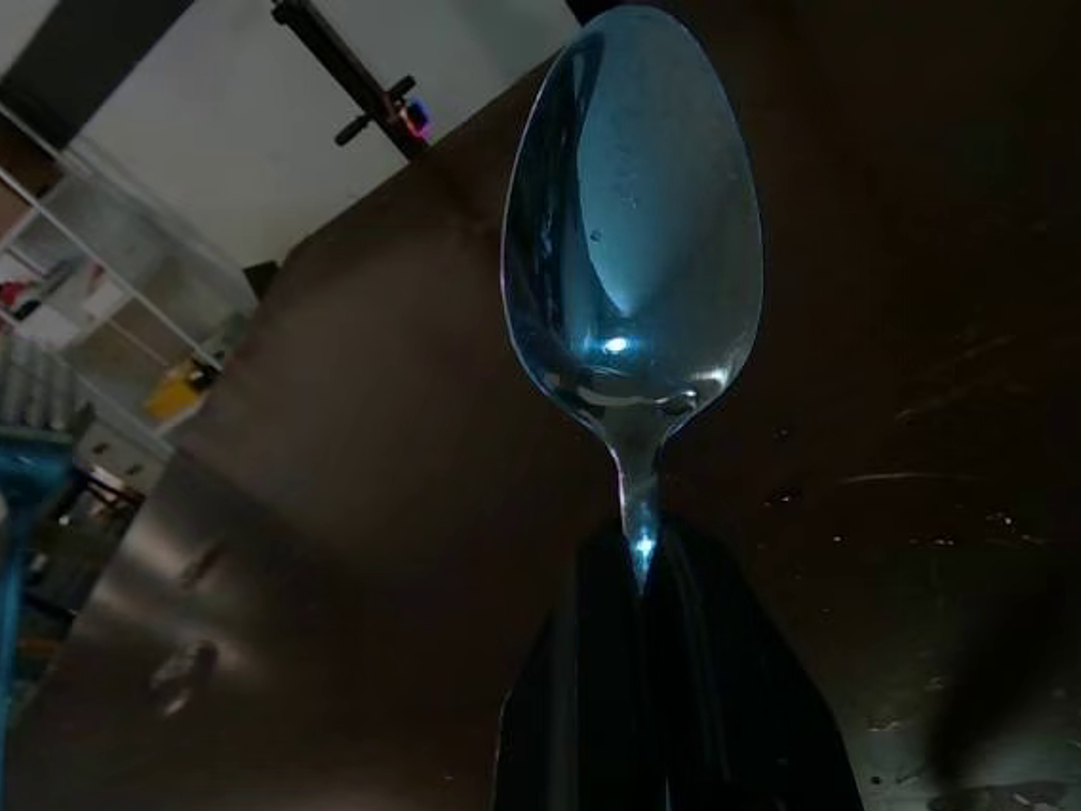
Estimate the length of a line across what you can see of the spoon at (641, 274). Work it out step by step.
Real size ≈ 4.3 cm
Endpoints: (501, 274), (762, 274)
Size in pixels = 762 − 501 = 261 px
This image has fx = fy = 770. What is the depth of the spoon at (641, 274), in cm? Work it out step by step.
Distance from the camera = focal length × real size ÷ size in pixels = 770 × 4.3 ÷ 261 = 12.7 cm
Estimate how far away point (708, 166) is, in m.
0.12
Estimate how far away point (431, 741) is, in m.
0.24
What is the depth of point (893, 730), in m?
0.15
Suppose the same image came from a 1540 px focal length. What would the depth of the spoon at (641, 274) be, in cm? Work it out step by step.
Distance from the camera = focal length × real size ÷ size in pixels = 1540 × 4.3 ÷ 261 = 25.4 cm
